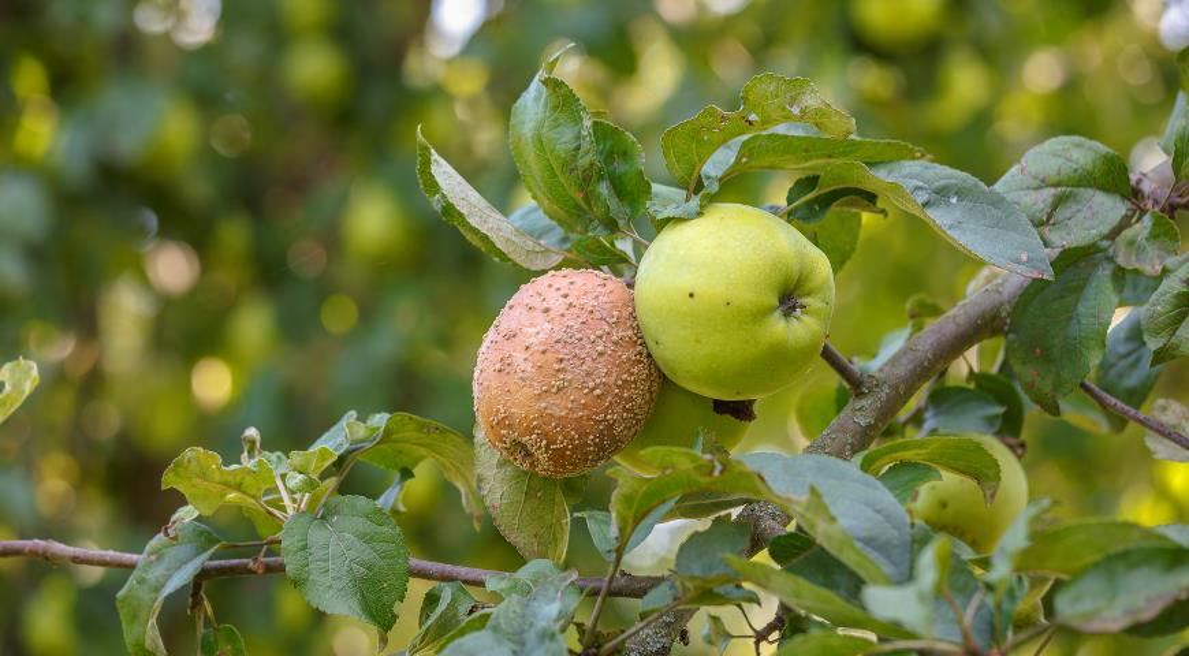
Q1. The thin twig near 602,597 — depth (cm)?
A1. 63.8 centimetres

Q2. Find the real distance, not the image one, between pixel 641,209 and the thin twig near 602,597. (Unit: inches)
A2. 6.3 inches

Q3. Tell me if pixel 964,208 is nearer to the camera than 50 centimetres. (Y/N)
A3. N

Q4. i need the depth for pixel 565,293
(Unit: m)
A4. 0.713 metres

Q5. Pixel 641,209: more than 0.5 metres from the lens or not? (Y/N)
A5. Y

